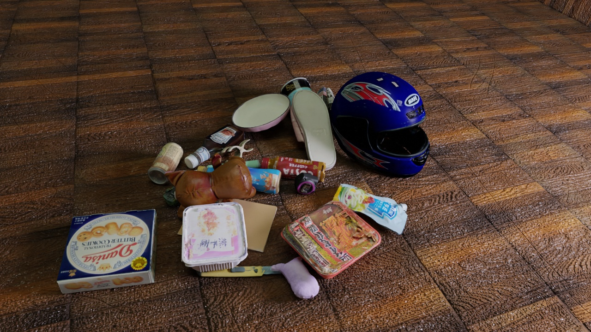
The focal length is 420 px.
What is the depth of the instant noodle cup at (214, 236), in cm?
94.3
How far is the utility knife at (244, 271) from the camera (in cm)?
92.8
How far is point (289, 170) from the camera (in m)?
1.133
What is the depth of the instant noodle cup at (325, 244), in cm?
96.6
